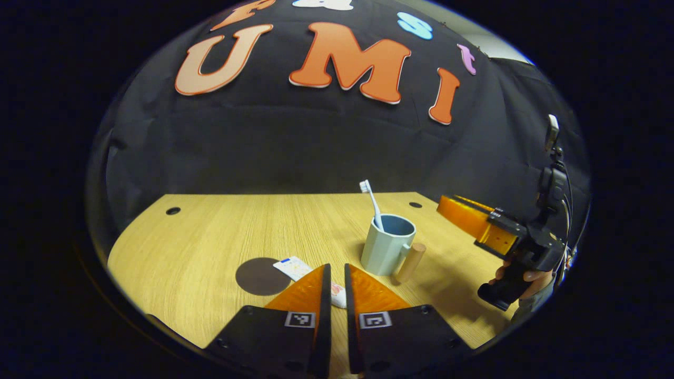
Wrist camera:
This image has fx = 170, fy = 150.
1. in the picture how much farther away the toothpaste at <296, 267> is than the dark round coaster at <262, 276>
(in millimeters)
38 mm.
2. in the picture how much farther away the toothbrush at <378, 220> is than the wooden handle at <411, 262>
(in millimeters)
60 mm.
3. in the picture how much farther away the desk at <210, 236> is than the pale blue cup at <387, 247>
(in millimeters)
48 mm.
4. Say which is more distant from the camera: the spot at pixel <428, 133> or the spot at pixel <387, 305>.
The spot at pixel <428, 133>.
5. how far behind the spot at pixel <425, 309>, depth-wise, is the spot at pixel <387, 129>? (in millimeters)
482 mm.
6. Range to the spot at pixel <295, 221>? (in millimeters)
431 mm.
7. Which of the spot at pixel <319, 178> and the spot at pixel <402, 289> is the camera farther from?
The spot at pixel <319, 178>.
8. Please estimate how far the desk at <210, 236> lies from the wooden handle at <411, 262>. (in millimeters)
416 mm.
